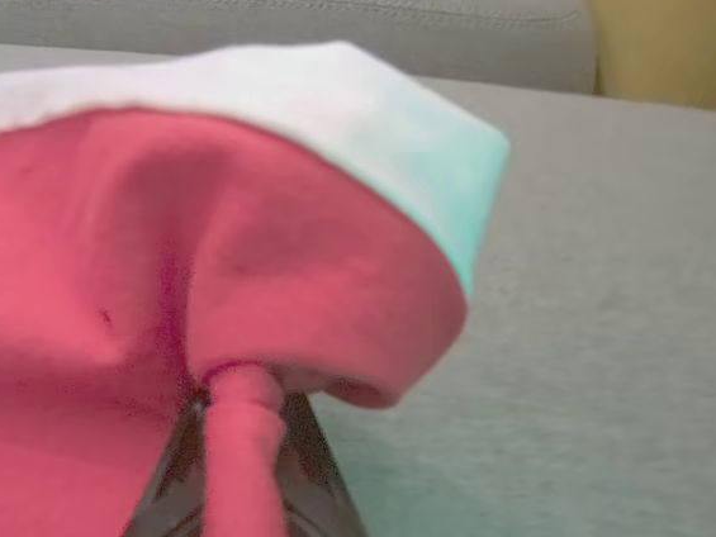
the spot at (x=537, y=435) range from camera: 157 mm
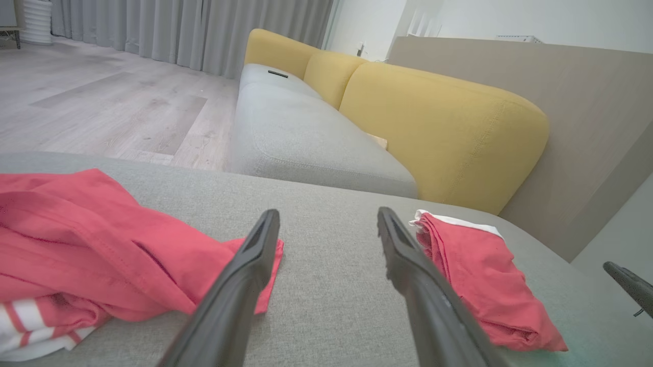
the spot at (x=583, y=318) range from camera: 354 mm
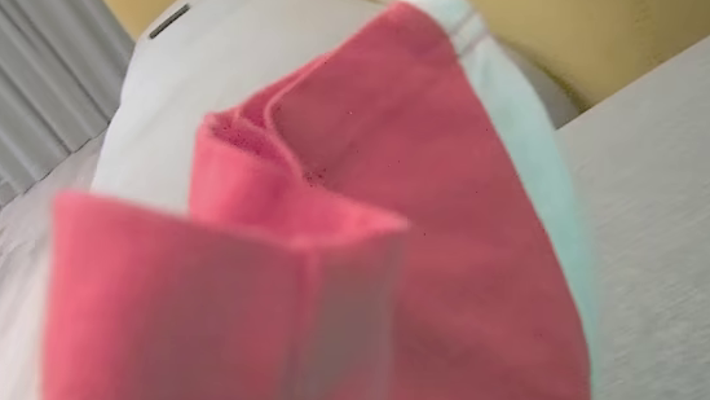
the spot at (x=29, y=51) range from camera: 3376 mm
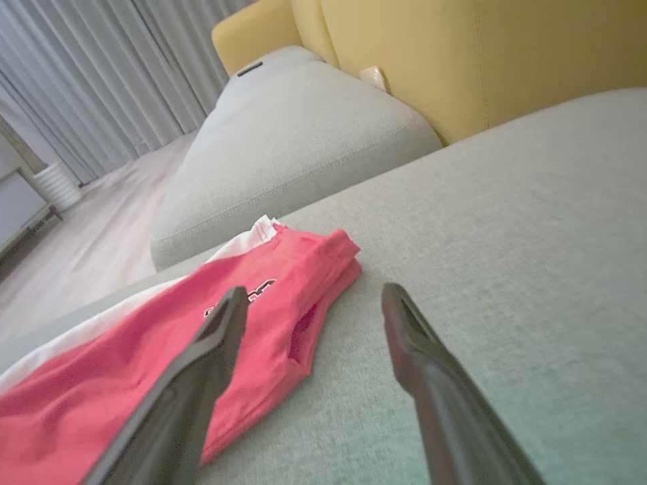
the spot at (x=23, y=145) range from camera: 2753 mm
